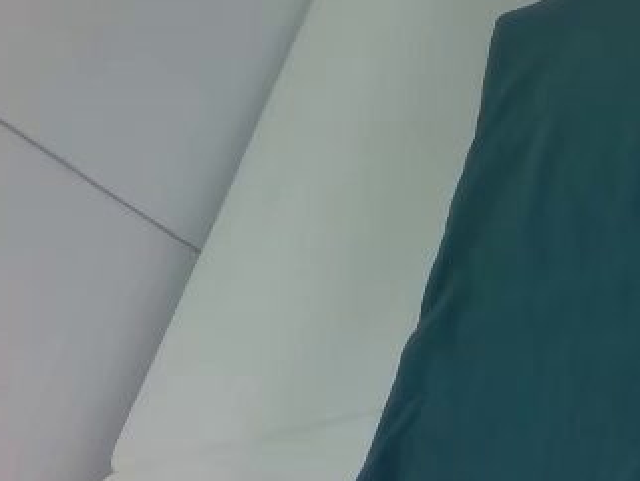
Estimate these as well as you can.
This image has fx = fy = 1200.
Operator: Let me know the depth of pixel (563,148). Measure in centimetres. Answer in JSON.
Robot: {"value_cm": 63.9}
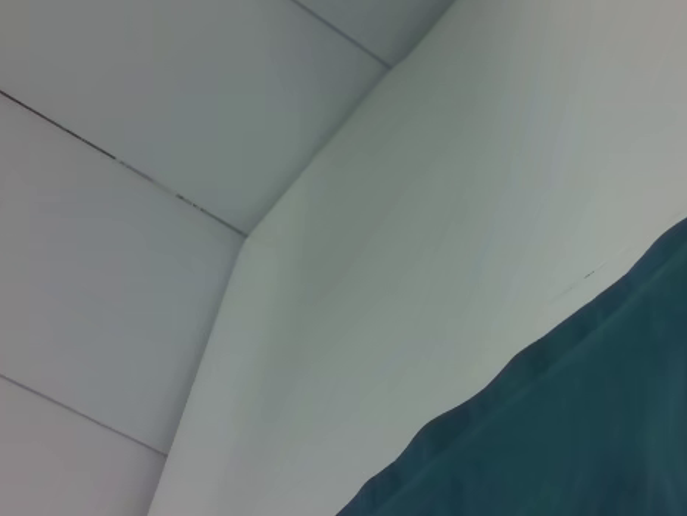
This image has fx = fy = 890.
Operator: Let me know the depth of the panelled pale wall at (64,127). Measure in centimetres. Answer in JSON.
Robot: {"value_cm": 122.4}
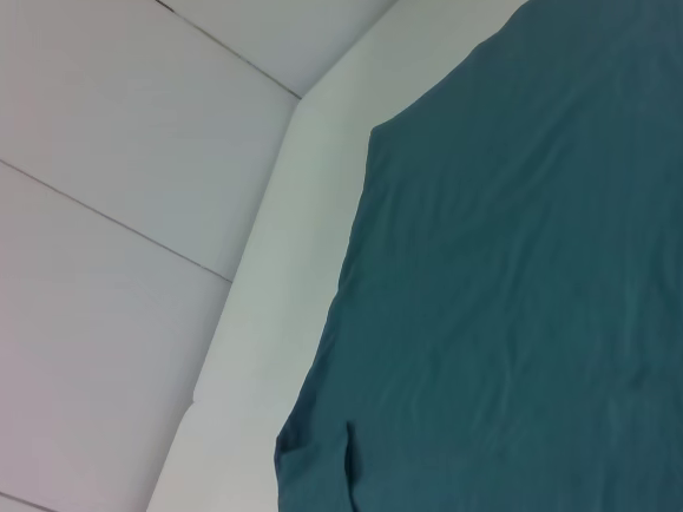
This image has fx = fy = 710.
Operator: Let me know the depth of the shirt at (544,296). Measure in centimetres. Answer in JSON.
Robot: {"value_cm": 46.0}
